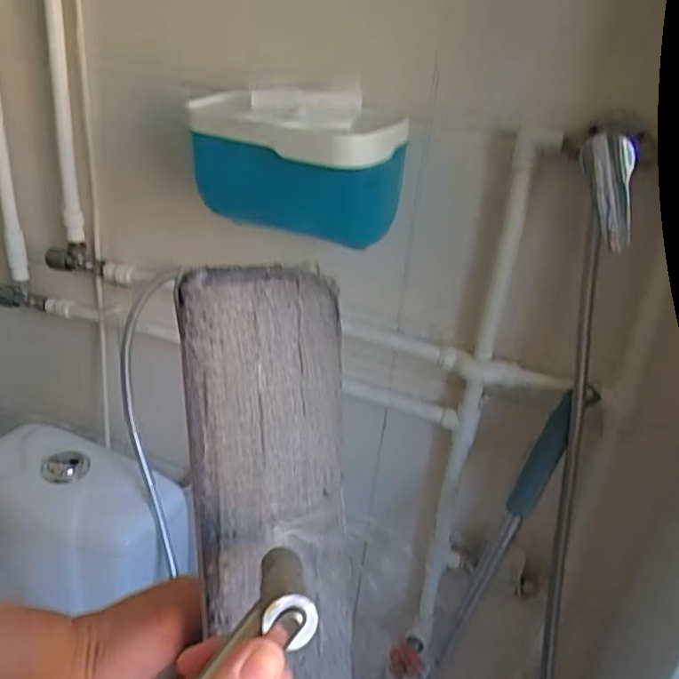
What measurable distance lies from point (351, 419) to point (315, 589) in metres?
0.465

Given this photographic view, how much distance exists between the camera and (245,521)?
337 mm

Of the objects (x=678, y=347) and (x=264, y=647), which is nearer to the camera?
(x=264, y=647)

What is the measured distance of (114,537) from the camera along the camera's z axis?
95.4 centimetres

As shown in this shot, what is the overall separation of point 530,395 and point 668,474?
17.5cm

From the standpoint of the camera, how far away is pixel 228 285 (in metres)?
0.323

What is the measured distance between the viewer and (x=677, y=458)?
69.8 centimetres

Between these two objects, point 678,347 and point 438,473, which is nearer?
point 678,347

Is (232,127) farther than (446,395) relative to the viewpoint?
No

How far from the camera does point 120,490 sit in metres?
0.956

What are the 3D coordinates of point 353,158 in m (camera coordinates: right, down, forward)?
(0.013, -0.166, 0.576)

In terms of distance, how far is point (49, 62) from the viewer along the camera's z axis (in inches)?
36.06

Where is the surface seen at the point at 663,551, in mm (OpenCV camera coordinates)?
(389, 255, 753)

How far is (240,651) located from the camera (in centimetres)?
23.7

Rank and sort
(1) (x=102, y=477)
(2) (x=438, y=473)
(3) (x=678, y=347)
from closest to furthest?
(3) (x=678, y=347), (2) (x=438, y=473), (1) (x=102, y=477)

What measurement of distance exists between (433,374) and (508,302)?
0.445 feet

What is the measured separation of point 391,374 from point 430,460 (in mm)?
148

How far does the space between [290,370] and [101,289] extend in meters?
0.684

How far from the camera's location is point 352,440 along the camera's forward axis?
0.872 m

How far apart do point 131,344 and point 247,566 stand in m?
0.655

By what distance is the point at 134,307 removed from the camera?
906 millimetres

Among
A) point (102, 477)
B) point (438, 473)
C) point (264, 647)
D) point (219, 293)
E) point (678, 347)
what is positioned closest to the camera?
point (264, 647)

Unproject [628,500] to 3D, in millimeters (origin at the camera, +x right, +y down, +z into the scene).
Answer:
(335, 187, 726)
